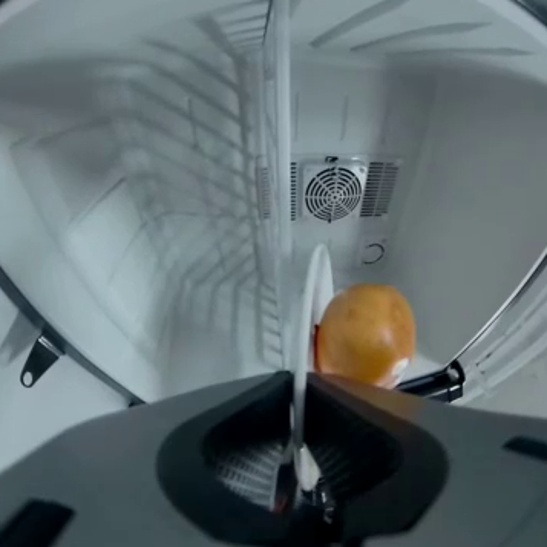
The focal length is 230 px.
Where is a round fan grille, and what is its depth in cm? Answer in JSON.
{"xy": [333, 193], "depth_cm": 31.2}
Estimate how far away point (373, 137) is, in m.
0.274
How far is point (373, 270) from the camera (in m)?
0.438
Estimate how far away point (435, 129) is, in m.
0.261
